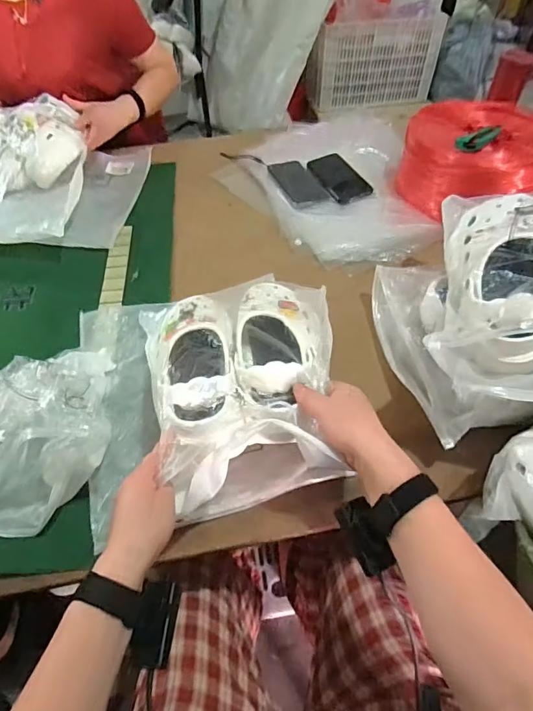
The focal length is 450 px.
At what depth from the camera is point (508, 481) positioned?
446 millimetres

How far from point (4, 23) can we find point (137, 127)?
1.030 ft

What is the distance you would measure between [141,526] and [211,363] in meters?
0.194

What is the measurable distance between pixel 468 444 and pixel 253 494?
26.9 cm

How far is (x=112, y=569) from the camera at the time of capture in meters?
0.378

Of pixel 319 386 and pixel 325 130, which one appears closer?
pixel 319 386

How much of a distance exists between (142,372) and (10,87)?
28.73 inches

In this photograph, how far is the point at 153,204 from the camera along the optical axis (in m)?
0.901

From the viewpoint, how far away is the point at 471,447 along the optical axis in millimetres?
546

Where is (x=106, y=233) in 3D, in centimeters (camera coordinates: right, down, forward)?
(-30.1, -22.8, 84.3)

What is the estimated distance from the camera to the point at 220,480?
477mm

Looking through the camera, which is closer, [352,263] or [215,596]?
[215,596]

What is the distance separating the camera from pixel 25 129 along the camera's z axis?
86.6 centimetres

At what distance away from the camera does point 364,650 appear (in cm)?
55.5

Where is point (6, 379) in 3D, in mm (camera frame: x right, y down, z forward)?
(-292, 27, 504)

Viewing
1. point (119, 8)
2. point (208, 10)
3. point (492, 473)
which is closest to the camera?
point (492, 473)

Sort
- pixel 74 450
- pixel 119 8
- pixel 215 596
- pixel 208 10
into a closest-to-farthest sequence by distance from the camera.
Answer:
pixel 74 450
pixel 215 596
pixel 119 8
pixel 208 10

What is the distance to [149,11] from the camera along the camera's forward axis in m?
1.933

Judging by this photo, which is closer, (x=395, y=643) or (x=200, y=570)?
(x=395, y=643)

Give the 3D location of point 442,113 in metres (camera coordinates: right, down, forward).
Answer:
(0.330, -0.453, 0.843)

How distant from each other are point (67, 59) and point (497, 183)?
2.927 ft

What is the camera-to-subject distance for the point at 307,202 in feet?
2.823

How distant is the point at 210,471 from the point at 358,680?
0.320 metres
